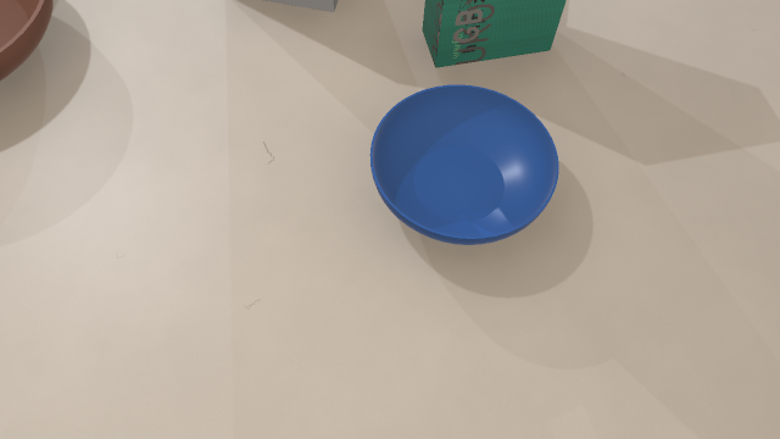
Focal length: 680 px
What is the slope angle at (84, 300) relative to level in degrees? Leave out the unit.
0
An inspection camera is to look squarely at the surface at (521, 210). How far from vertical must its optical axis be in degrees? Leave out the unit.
35
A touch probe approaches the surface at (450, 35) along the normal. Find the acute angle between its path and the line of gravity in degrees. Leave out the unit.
90
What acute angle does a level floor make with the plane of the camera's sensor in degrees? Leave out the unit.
31
